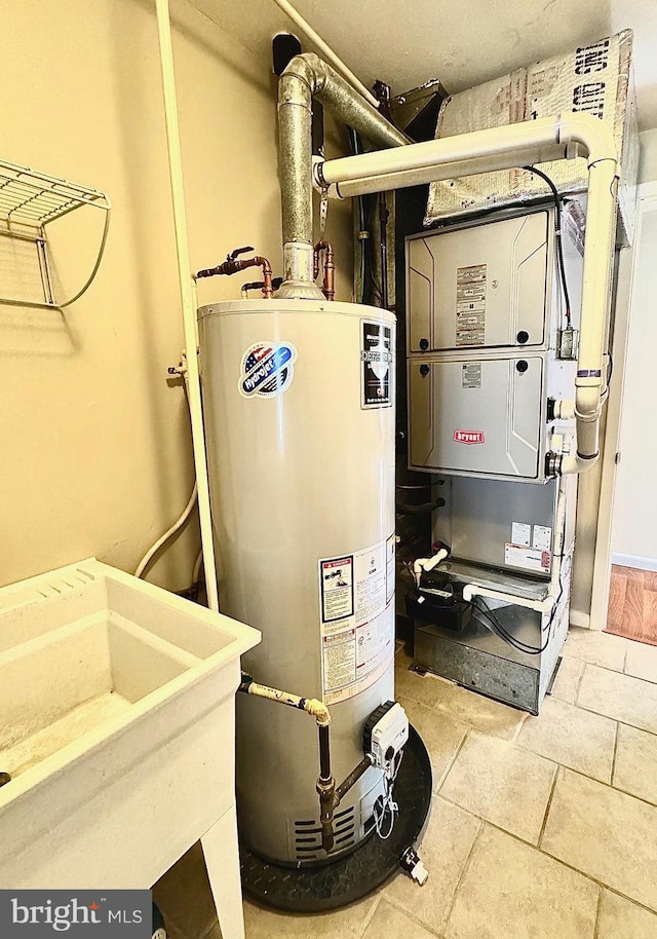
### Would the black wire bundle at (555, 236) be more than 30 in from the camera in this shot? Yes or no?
Yes.

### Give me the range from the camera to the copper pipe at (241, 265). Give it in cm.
139.5

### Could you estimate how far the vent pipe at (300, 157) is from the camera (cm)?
150.2

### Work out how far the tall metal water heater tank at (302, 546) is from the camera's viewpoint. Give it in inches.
53.4

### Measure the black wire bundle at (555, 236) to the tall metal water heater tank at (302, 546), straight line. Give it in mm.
1228

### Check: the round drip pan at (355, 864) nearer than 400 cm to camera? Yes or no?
Yes.

